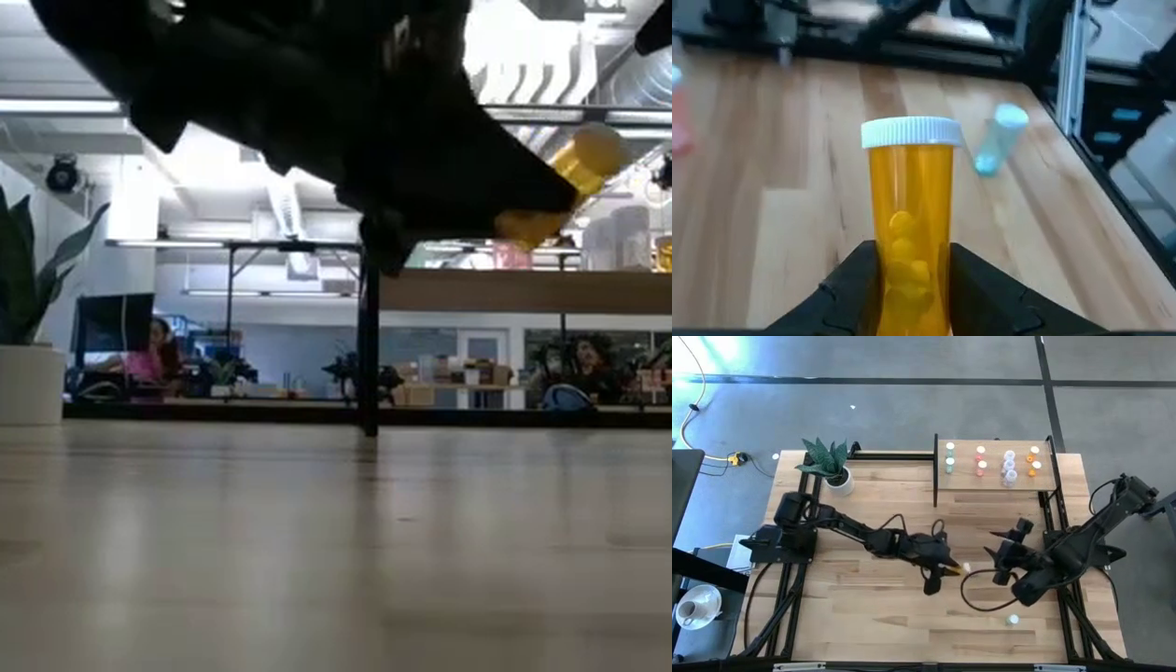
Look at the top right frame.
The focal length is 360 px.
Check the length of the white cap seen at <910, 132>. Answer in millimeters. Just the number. 26
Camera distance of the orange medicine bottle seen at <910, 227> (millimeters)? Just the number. 89
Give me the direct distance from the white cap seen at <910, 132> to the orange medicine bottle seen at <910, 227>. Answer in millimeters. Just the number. 23
